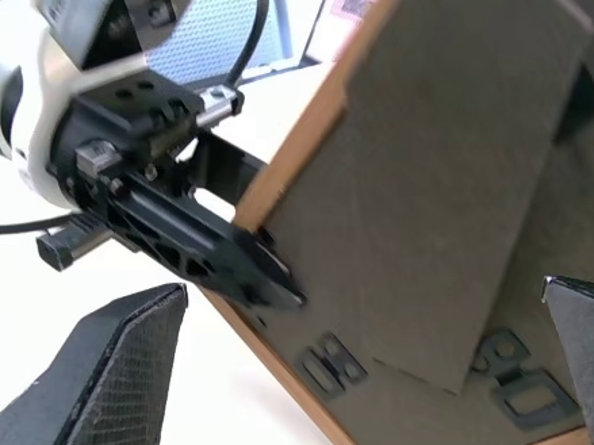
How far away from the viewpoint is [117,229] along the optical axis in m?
0.173

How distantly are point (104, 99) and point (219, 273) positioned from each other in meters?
0.064

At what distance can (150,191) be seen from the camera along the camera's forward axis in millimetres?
159

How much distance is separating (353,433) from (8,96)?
0.588ft

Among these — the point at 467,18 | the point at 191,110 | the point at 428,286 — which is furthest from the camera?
the point at 191,110

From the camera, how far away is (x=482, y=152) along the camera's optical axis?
0.108m

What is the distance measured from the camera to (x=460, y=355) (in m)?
0.140

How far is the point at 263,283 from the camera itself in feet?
0.515

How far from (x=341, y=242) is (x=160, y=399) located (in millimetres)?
72

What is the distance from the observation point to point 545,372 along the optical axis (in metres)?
0.129

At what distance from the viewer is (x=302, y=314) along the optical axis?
173 mm

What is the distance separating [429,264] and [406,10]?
0.059m

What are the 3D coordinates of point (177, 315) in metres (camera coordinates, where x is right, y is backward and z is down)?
(-0.023, -0.103, 0.018)

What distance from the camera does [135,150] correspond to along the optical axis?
0.163m

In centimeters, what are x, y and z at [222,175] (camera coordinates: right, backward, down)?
(-2.9, -21.0, -1.8)

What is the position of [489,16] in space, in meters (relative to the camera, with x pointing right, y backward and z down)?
(0.034, -0.095, -0.037)

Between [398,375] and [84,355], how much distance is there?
114 mm

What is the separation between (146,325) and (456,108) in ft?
0.234

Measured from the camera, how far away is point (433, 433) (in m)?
0.169

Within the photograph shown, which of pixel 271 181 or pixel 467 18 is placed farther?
pixel 271 181

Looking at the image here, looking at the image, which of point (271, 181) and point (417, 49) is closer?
point (417, 49)

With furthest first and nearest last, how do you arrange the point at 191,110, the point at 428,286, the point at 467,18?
1. the point at 191,110
2. the point at 428,286
3. the point at 467,18

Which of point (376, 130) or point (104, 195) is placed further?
point (104, 195)
